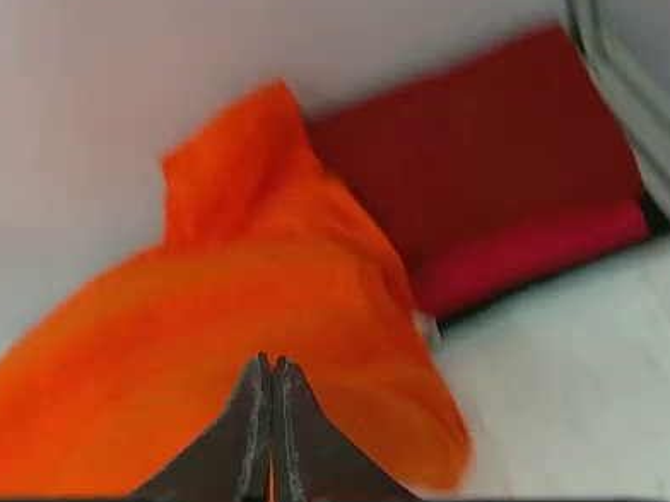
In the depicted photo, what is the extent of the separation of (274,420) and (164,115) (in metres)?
0.547

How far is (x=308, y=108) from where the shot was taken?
0.650 metres

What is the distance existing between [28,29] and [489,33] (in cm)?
40.8

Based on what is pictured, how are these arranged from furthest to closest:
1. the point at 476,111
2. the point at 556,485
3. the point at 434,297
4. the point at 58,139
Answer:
the point at 476,111
the point at 58,139
the point at 434,297
the point at 556,485

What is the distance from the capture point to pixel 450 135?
24.90 inches

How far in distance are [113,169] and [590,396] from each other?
46.8 centimetres

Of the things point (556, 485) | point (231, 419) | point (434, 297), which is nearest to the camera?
point (231, 419)

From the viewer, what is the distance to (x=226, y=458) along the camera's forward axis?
89 mm

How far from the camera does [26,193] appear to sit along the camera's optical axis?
0.629 metres

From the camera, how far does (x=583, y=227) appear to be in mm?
534

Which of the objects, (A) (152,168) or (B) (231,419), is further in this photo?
(A) (152,168)

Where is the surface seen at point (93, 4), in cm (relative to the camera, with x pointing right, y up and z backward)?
(-19.0, 19.4, -51.8)

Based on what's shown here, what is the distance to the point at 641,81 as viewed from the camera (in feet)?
2.124

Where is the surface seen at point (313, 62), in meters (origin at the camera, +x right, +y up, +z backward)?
(-0.020, 0.171, -0.614)

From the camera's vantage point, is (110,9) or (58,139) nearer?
(110,9)

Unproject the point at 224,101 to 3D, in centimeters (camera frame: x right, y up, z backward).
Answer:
(-10.3, 13.8, -61.8)

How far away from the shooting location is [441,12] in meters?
0.613

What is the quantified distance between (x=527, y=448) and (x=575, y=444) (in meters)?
0.035

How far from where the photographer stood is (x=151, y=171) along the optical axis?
0.652m

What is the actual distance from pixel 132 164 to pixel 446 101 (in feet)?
1.007

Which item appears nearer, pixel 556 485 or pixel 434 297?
pixel 556 485

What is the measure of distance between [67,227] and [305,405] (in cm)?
62.5

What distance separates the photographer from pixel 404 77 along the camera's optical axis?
0.656m
